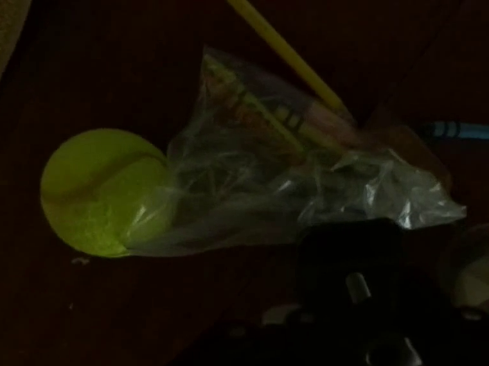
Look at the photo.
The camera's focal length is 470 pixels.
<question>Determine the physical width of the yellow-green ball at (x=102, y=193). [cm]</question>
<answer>Maybe 6.0 centimeters.</answer>
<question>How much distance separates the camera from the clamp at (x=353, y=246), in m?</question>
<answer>I'd say 0.196 meters.</answer>
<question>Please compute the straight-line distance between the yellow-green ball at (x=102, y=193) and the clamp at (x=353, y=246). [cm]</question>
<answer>~11.5 centimeters</answer>
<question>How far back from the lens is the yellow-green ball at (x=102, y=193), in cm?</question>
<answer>Roughly 21.4 centimeters.</answer>
